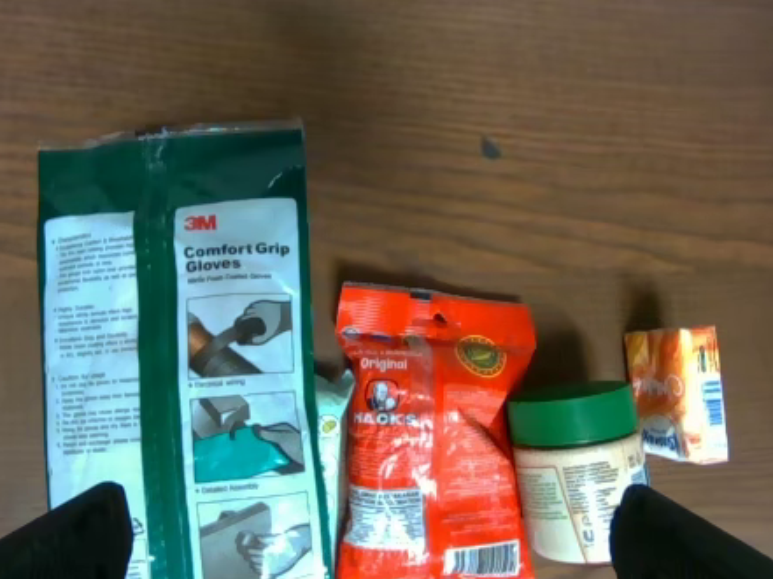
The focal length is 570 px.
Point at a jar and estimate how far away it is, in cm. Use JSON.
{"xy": [575, 427], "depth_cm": 28.1}
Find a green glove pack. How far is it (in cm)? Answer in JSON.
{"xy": [174, 207], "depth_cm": 28.0}
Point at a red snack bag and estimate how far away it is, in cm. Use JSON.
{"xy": [439, 348], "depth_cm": 30.2}
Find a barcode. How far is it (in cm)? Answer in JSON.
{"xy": [493, 558], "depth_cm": 29.8}
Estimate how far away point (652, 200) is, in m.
0.37
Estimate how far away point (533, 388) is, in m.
0.34
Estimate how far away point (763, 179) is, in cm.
39.4
